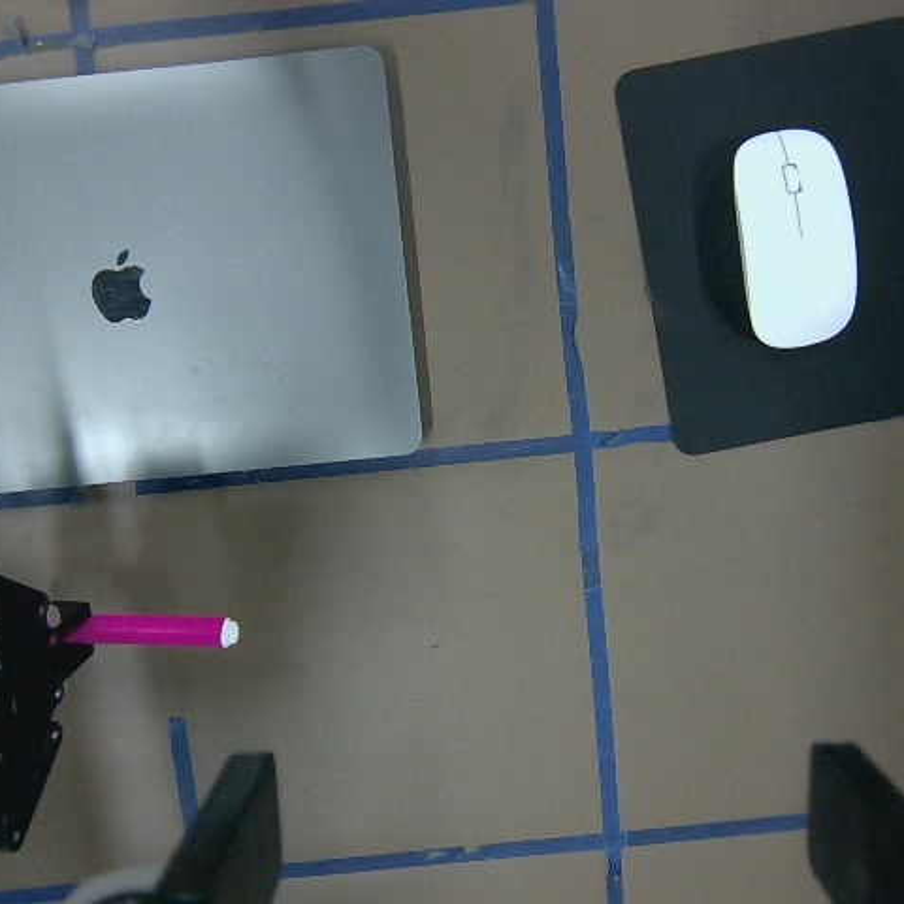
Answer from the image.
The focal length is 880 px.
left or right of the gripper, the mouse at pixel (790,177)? right
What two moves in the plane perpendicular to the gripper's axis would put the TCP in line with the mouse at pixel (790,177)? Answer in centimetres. right by 15.1 centimetres, then up by 16.6 centimetres
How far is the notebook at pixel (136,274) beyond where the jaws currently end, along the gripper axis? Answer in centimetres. 32.7 centimetres
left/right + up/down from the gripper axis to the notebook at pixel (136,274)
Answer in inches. left by 7.7 inches, then up by 4.7 inches
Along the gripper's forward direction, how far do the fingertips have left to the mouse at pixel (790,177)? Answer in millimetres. 313 millimetres
